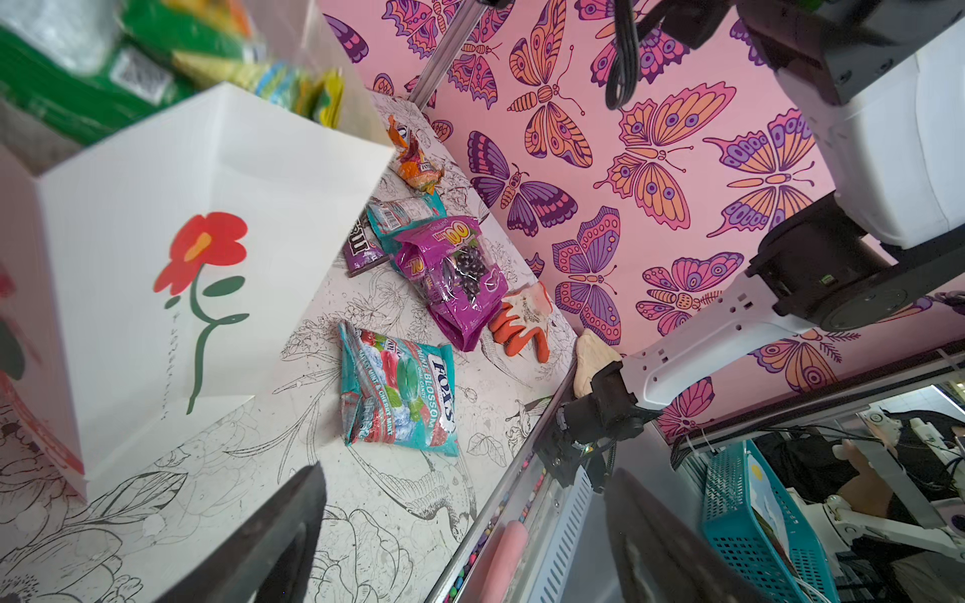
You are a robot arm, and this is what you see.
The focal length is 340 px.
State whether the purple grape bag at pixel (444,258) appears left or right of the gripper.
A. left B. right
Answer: A
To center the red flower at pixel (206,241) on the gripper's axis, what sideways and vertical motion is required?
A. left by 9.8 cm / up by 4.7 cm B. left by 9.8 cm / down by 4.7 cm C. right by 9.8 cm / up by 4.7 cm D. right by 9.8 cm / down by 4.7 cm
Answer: A
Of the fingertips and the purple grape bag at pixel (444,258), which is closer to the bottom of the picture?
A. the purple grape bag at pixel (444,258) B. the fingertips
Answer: B
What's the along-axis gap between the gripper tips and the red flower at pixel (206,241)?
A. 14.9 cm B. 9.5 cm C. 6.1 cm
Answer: C
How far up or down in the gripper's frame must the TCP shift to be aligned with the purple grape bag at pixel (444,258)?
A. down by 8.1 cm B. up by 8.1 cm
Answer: A
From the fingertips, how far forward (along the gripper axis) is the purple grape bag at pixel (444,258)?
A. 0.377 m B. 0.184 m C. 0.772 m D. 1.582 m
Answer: A
